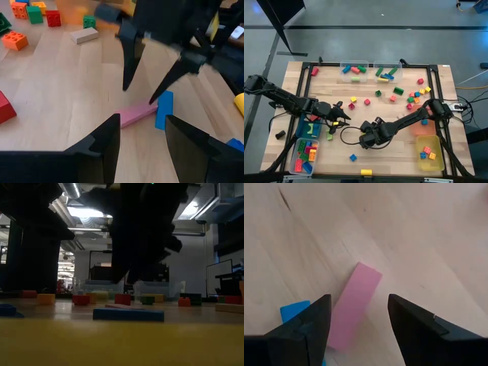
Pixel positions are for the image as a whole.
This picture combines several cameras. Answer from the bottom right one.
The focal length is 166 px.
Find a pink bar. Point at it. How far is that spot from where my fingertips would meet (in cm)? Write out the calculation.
Where the fingertips would meet: pixel (362, 302), depth ≈ 10.9 cm
Pink bar: pixel (354, 304), depth ≈ 14.5 cm
Ahead = object depth - fingertip depth = 14.5 - 10.9 = 3.6 cm
Right of the fingertips ≈ -0.3 cm
Down from the fingertips ≈ 0.7 cm
Straight-line distance = √(ahead² + right² + down²) = √(3.6² + (-0.3)² + 0.7²) = 3.7 cm
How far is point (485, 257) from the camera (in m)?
0.163
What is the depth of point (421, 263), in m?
0.161
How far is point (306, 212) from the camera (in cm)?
16.6
